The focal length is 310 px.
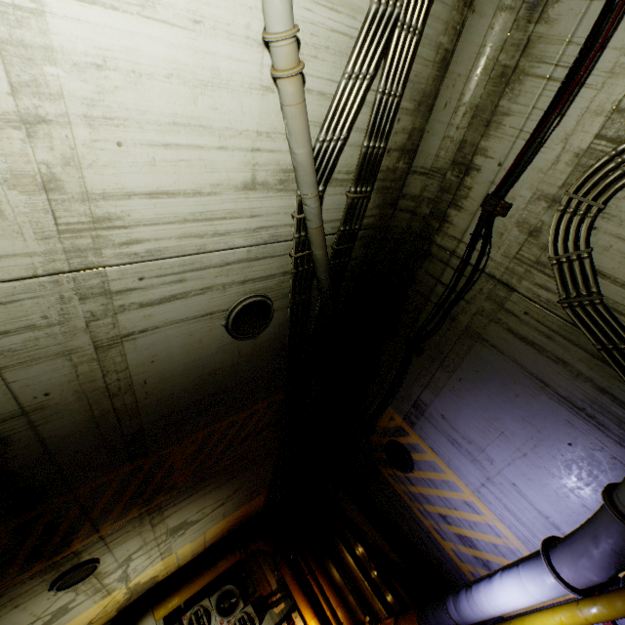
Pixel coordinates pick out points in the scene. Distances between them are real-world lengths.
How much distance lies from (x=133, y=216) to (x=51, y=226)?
0.64 meters

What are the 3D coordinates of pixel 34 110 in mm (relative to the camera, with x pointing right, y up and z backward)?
(-1983, 1439, -2230)

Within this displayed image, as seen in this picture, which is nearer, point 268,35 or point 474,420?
point 268,35

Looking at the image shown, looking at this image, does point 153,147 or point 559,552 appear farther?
point 559,552

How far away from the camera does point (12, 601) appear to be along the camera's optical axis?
573cm

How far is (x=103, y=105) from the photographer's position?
2.43 meters

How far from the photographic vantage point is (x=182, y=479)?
22.4 ft

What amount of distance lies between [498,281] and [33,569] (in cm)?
936

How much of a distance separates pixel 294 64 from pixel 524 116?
128 inches

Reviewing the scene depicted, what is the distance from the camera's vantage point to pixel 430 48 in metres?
3.93

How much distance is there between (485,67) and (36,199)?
551 centimetres

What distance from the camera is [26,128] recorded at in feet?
7.41

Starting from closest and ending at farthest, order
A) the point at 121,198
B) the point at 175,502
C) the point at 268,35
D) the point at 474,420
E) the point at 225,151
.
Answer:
the point at 268,35
the point at 121,198
the point at 225,151
the point at 474,420
the point at 175,502

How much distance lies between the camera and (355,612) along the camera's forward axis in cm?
991

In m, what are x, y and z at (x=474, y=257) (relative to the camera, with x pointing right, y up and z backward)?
(2.62, 0.90, -5.07)

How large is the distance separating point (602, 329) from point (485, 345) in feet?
5.03

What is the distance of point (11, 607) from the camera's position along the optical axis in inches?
230

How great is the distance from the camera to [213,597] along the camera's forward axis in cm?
976

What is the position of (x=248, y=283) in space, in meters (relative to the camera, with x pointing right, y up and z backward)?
(-0.92, 0.41, -4.49)

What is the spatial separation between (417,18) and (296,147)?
198 cm

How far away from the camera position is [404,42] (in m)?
3.53

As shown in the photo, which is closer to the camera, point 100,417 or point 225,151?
point 225,151

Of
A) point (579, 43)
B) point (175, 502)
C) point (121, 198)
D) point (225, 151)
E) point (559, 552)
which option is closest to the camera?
point (121, 198)
